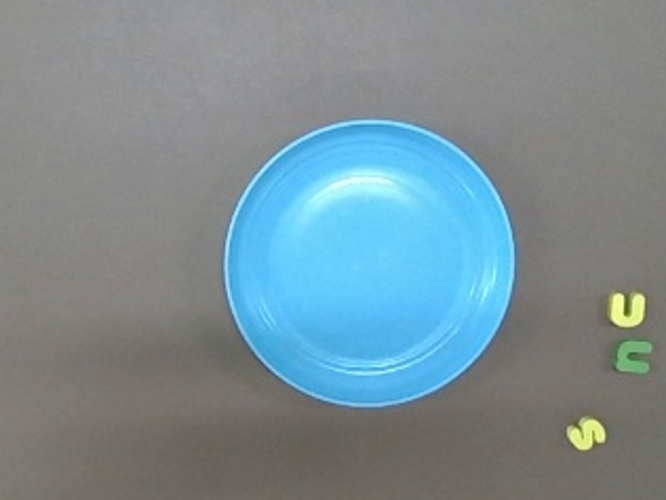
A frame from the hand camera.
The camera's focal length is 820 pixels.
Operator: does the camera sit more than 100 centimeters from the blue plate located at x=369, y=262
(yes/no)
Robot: no
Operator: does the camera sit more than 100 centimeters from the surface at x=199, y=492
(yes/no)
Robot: no
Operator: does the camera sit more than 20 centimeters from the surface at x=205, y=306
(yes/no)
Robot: yes
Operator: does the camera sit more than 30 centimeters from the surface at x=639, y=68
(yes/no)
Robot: yes
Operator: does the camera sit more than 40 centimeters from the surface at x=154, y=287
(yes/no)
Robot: yes
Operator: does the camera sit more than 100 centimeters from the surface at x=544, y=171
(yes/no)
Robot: no
